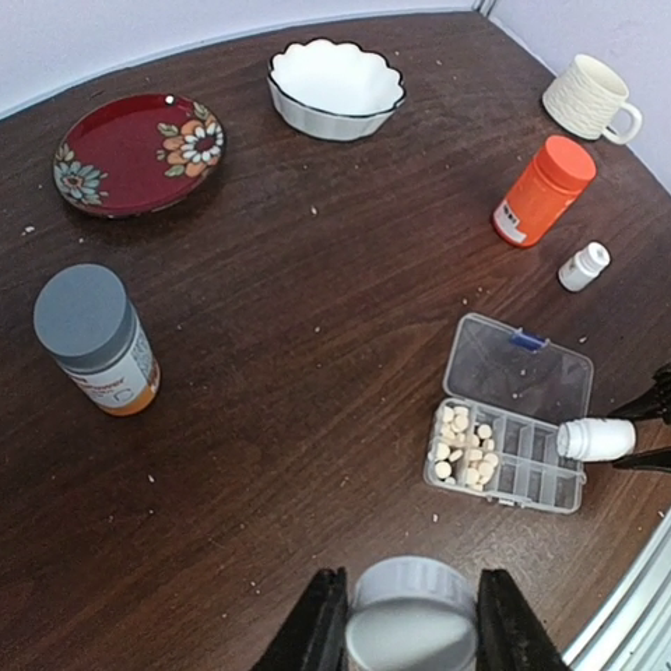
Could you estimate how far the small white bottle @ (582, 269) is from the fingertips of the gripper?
about 0.388 m

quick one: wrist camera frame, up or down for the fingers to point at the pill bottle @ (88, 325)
up

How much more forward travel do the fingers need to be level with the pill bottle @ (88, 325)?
about 0.114 m

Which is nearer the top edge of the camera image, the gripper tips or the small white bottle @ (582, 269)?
the small white bottle @ (582, 269)

